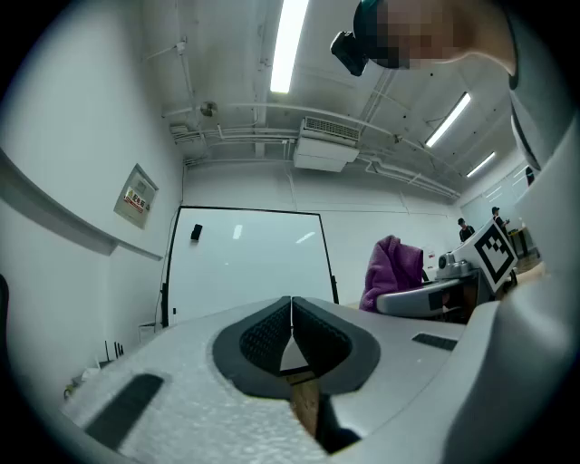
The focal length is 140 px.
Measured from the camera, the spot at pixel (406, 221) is 236 centimeters away.
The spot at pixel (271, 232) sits 105 centimeters from the camera.
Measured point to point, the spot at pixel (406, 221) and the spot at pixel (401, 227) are 30 centimeters apart.
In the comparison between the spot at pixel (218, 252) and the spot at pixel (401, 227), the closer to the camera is the spot at pixel (218, 252).
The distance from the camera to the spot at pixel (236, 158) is 211 centimeters.
